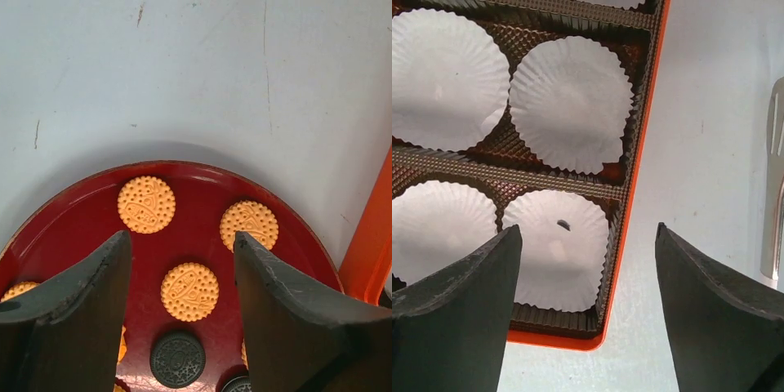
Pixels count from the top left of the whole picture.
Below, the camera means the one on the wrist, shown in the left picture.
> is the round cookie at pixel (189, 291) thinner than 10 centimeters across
Yes
